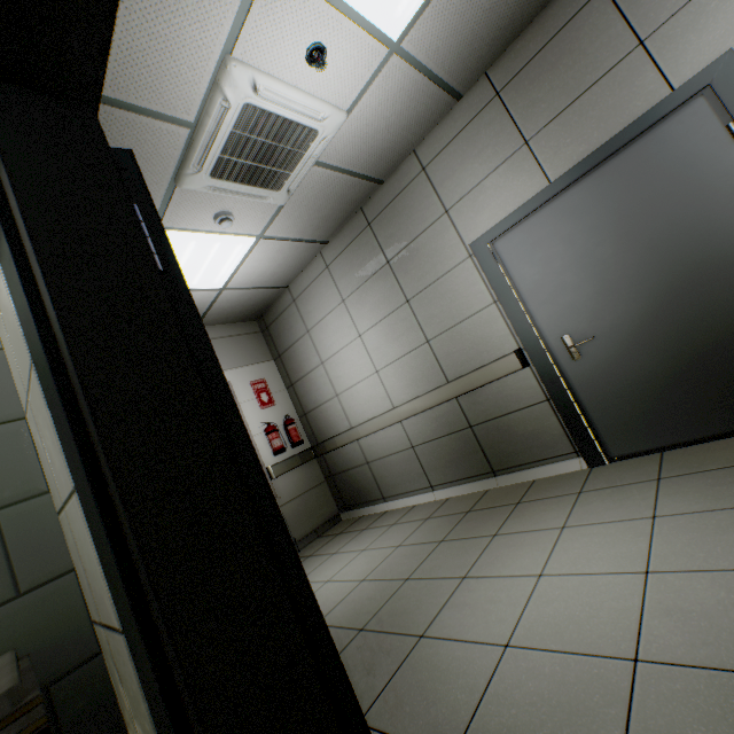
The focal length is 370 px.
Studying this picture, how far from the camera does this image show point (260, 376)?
545 centimetres

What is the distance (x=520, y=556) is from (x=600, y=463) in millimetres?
1300

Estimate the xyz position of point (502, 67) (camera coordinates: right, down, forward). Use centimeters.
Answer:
(109, -240, 294)

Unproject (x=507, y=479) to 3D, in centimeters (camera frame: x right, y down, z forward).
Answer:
(137, 110, 357)

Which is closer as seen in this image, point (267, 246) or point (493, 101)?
point (493, 101)

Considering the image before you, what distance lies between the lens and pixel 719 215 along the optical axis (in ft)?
7.57

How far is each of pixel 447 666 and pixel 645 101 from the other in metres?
3.54

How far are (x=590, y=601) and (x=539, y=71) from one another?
350 centimetres

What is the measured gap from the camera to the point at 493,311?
336 centimetres

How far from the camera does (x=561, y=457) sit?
322 centimetres

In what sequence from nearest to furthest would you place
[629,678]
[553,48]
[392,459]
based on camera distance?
1. [629,678]
2. [553,48]
3. [392,459]

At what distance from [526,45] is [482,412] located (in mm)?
3023

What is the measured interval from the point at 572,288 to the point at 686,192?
33.7 inches

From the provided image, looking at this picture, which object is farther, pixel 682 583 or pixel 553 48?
pixel 553 48

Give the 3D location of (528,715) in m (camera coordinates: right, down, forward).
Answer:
(0.55, 1.19, 1.25)

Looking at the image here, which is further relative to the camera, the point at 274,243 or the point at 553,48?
the point at 274,243

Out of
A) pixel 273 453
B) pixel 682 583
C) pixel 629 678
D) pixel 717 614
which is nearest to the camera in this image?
pixel 629 678

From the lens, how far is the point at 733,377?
2408 mm

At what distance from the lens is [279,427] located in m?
5.31

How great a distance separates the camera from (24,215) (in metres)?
0.68

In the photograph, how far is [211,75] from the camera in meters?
2.11

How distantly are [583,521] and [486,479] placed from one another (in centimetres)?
143

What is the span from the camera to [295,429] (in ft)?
17.1
